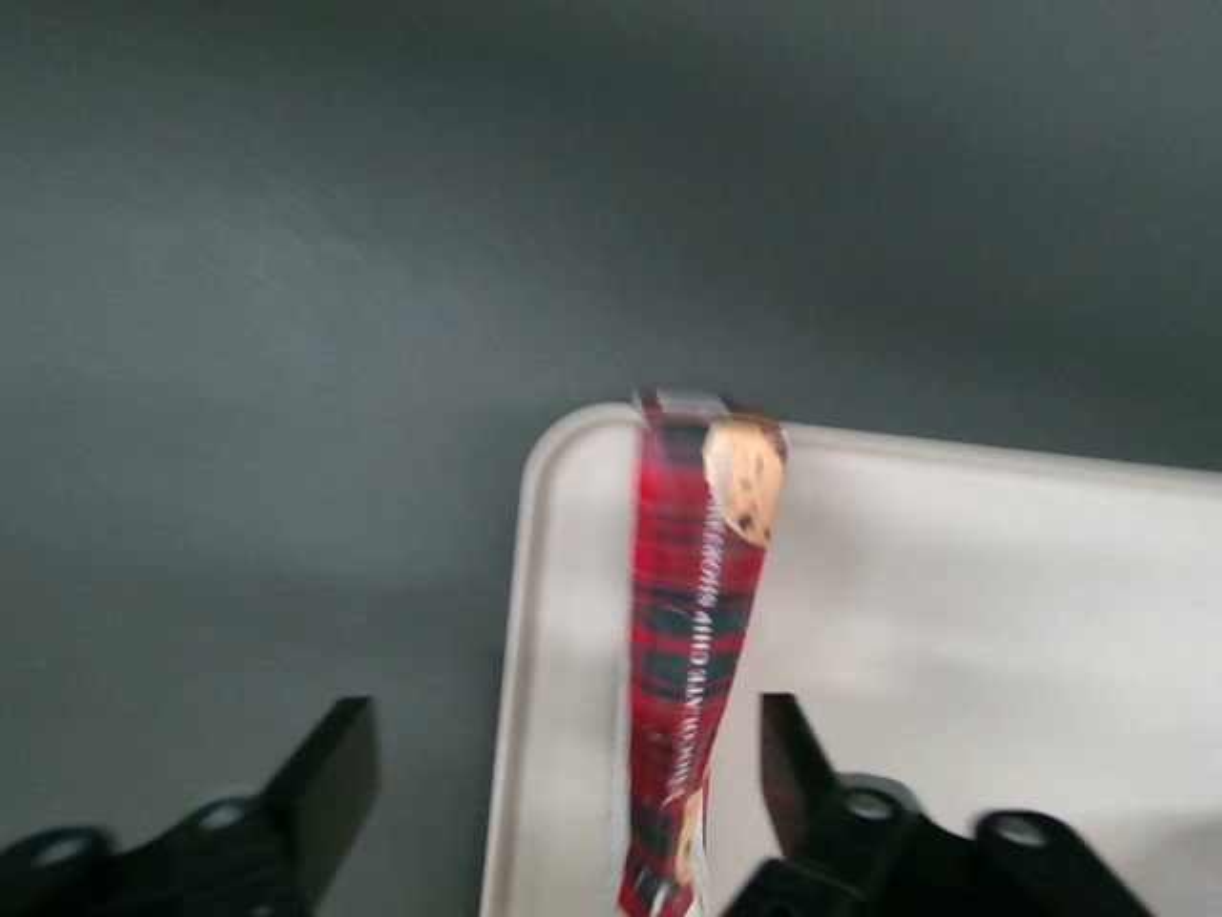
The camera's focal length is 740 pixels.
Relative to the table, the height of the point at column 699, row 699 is 10cm.
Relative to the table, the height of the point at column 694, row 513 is 11cm.
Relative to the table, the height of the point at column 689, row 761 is 10cm.
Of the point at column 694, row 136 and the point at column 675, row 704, the point at column 694, row 136 is lower.
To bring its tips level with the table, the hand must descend 13cm.
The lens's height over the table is 29cm.
